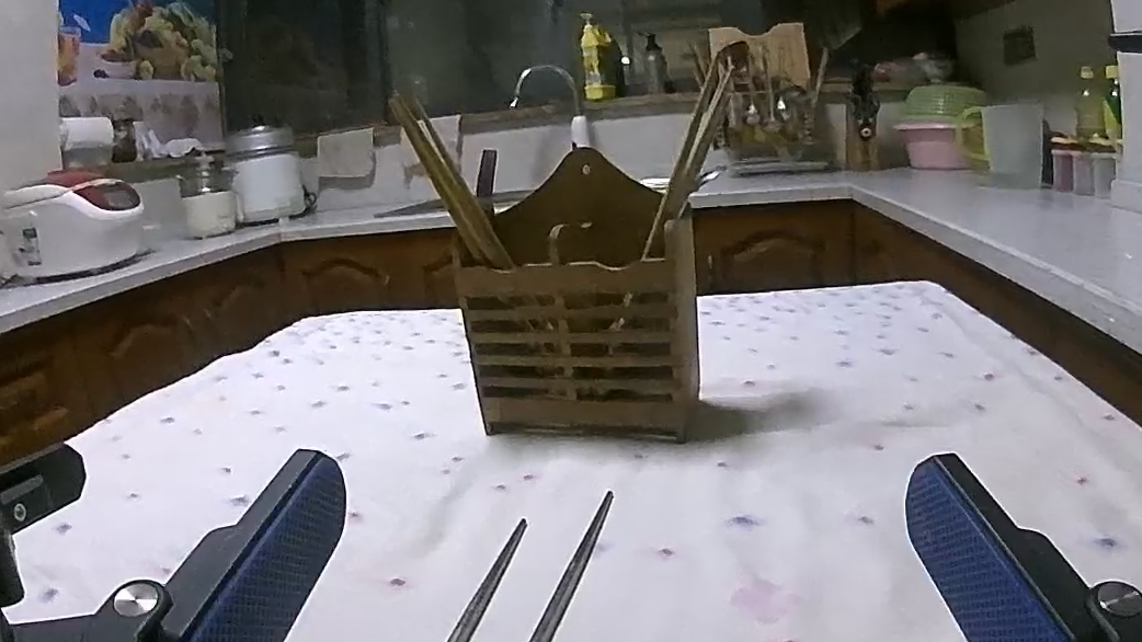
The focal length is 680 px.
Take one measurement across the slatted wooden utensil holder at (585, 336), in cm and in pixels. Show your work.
Actual span ≈ 19.1 cm
Opposite edges: (572, 151), (580, 432)
Span in the image = √((580 - 572)² + (432 - 151)²) = 281 px
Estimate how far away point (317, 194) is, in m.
2.155
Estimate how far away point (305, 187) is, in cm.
213.6
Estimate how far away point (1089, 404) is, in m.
0.349
